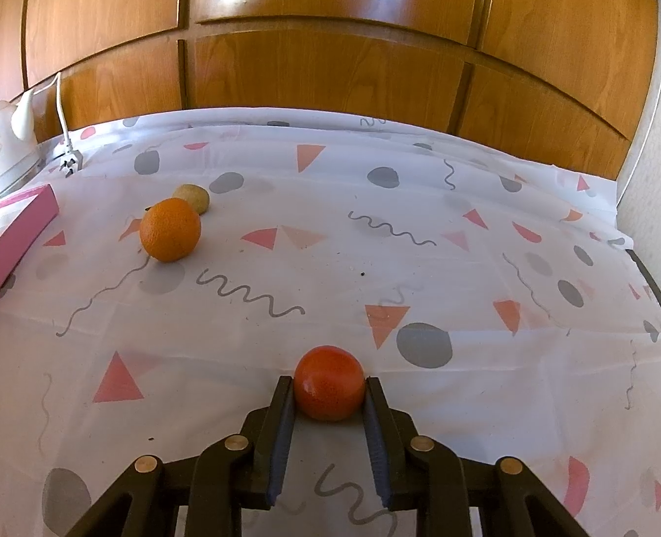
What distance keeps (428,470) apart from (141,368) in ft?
0.406

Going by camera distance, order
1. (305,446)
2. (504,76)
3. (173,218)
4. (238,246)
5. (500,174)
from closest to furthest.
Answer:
(305,446), (173,218), (238,246), (500,174), (504,76)

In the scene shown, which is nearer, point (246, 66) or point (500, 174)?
point (500, 174)

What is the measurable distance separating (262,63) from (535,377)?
43.6cm

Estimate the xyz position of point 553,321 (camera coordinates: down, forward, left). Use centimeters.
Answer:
(3.2, 16.6, -15.5)

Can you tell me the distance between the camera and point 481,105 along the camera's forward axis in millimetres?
347

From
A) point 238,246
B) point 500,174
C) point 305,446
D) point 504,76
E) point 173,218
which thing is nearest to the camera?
point 305,446

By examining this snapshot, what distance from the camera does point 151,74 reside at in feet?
1.037

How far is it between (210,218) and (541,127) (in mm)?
477

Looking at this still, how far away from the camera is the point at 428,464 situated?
63mm

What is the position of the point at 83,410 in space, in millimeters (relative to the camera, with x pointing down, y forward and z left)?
(59, 89, 111)

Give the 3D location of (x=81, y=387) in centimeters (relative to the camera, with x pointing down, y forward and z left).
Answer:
(5.1, 9.7, 11.7)

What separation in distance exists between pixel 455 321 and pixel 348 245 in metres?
0.083

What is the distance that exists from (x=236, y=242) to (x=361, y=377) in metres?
0.122

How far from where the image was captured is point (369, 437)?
9.1 cm

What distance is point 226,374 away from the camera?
0.390 ft

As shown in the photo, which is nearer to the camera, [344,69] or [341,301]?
[341,301]

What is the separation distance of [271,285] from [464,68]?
39.0 centimetres

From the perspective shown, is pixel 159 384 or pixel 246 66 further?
pixel 246 66

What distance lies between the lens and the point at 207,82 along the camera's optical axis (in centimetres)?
33.9

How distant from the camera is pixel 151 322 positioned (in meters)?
0.133

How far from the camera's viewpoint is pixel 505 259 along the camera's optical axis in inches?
8.30

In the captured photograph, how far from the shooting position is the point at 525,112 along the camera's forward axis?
340mm
